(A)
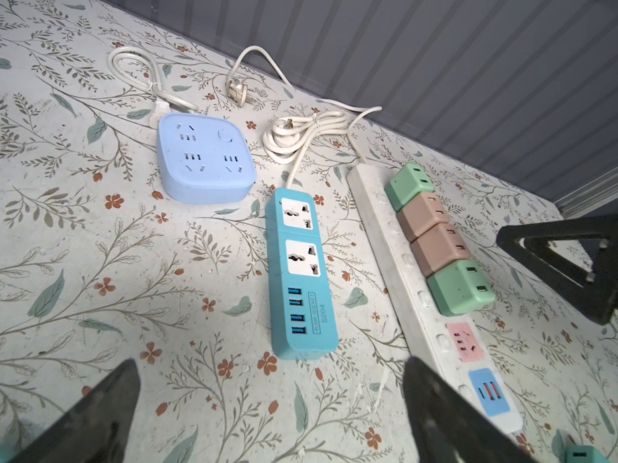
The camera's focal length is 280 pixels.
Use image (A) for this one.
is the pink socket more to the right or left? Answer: Right.
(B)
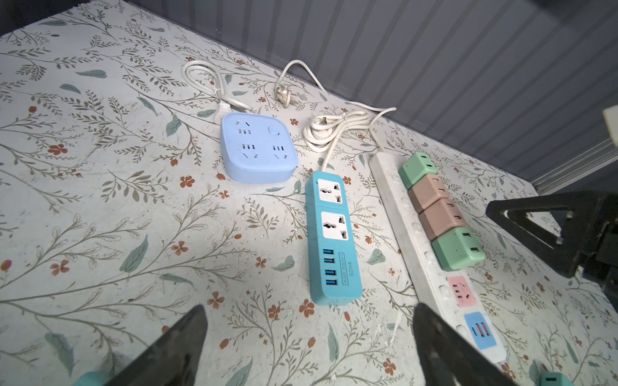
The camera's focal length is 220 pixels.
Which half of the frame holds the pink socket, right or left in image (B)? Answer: Right.
